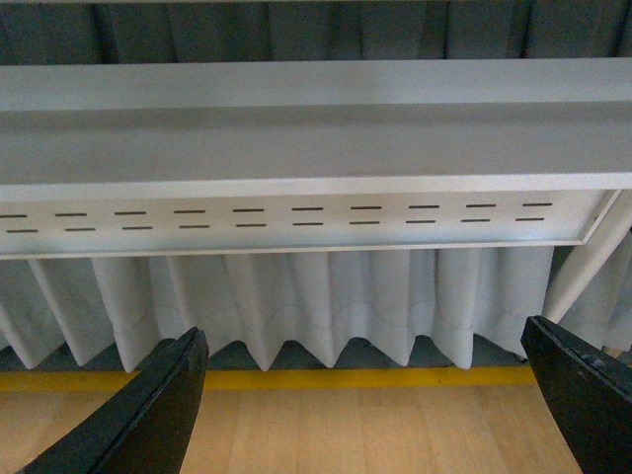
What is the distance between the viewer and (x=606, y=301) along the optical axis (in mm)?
713

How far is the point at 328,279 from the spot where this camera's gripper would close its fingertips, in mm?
595

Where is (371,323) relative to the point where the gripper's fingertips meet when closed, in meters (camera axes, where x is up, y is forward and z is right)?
(-0.140, 0.684, 0.102)

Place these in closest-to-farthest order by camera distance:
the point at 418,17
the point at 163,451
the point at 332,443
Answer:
the point at 163,451, the point at 418,17, the point at 332,443

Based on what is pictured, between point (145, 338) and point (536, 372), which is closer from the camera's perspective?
point (536, 372)

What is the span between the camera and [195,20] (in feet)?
1.728

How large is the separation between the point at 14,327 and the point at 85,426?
33.93 inches

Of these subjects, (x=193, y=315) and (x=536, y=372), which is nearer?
(x=536, y=372)

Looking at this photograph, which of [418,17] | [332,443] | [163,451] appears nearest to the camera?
[163,451]

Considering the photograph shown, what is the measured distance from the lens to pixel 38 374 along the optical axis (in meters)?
0.802

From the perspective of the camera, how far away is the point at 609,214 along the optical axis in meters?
0.558

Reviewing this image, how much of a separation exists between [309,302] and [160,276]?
11.15 inches

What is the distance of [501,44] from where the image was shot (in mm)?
540

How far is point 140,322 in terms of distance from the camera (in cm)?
75.9

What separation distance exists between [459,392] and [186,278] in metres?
0.555

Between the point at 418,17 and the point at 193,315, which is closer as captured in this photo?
the point at 418,17

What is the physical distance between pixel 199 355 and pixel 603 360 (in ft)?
0.287

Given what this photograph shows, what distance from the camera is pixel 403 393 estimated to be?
75.2 centimetres

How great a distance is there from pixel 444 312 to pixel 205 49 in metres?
0.614

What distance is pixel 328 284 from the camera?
0.696 m

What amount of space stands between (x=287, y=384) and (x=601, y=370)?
29.64 inches

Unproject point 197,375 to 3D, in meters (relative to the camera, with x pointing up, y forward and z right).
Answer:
(-0.032, 0.094, -0.029)

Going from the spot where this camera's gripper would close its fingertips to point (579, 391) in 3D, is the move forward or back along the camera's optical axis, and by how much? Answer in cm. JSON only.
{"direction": "back", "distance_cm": 2.1}

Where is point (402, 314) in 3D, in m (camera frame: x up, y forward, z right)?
(-0.140, 0.757, 0.165)

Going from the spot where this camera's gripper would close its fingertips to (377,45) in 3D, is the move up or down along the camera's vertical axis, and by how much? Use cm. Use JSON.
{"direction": "up", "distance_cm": 29.0}

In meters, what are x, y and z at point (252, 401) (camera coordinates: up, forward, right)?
(-0.304, 0.745, -0.122)

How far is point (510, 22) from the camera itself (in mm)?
523
